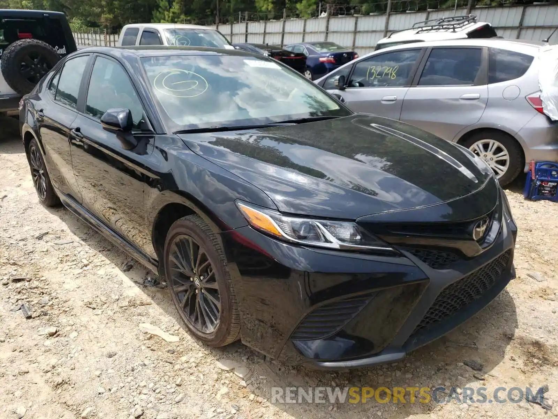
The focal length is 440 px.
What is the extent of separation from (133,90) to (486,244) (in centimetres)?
235

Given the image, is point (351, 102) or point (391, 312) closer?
point (391, 312)

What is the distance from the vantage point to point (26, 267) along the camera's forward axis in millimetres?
3494

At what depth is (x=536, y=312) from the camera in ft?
9.24

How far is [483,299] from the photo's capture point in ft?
7.63

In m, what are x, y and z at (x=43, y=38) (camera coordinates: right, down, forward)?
(-4.12, -2.99, 7.73)

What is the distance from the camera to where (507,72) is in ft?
16.2

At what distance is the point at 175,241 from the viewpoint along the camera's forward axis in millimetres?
2568

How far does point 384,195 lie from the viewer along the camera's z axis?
205cm

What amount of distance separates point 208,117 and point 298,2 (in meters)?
33.9

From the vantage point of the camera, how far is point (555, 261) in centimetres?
347

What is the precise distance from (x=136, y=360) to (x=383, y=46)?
838cm

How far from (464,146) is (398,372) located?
3.67 meters

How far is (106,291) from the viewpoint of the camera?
3.18 m

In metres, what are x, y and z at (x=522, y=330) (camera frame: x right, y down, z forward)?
(1.45, 0.72, 2.64)

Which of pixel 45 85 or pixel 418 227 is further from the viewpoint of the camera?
pixel 45 85

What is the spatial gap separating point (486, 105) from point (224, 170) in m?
3.86

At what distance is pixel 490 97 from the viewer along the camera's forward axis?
4918 millimetres

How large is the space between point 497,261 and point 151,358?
6.49 ft

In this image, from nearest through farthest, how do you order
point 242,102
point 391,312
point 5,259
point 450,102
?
point 391,312 < point 242,102 < point 5,259 < point 450,102

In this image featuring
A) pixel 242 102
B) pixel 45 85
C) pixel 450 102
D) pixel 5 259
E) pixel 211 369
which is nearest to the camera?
pixel 211 369

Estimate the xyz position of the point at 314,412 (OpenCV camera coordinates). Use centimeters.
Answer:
(17, 97, 212)
